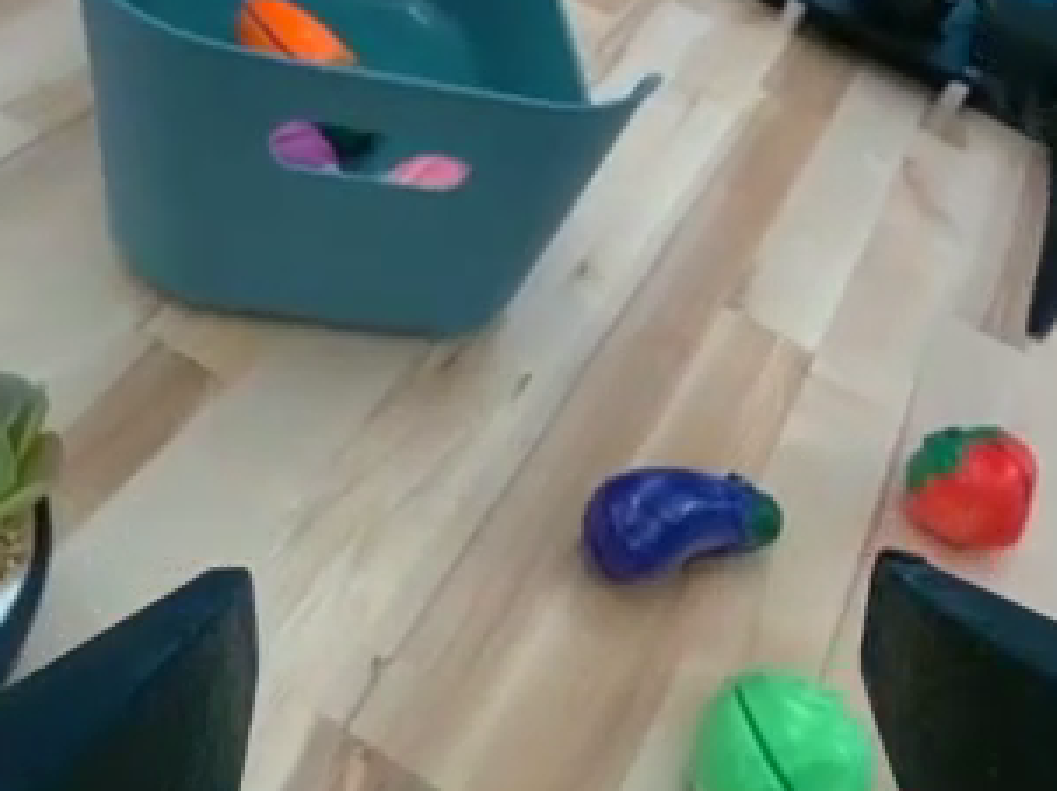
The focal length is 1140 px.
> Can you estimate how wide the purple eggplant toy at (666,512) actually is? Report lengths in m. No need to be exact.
0.03 metres
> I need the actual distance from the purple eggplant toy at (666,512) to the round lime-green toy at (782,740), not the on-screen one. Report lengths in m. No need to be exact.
0.08 metres
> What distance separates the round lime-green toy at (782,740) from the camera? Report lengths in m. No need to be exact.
0.30 metres
